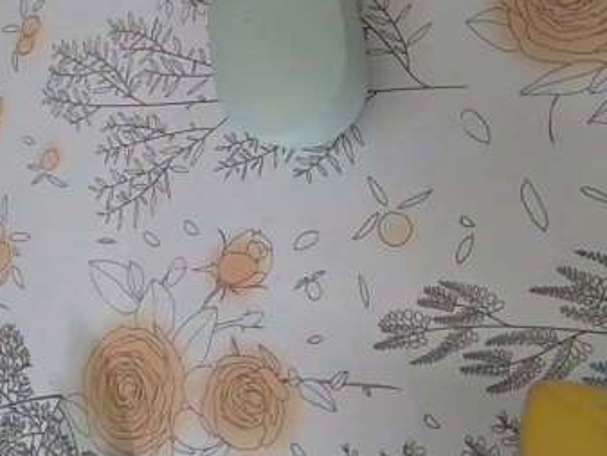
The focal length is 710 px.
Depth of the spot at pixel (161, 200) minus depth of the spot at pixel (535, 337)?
roughly 50 mm
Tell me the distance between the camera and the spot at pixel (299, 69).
roughly 183 mm
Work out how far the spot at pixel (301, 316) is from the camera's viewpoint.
roughly 202 mm
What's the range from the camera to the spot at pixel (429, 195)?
roughly 191 mm
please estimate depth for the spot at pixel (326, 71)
roughly 180 mm
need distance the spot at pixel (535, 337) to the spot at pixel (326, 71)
roughly 81 mm
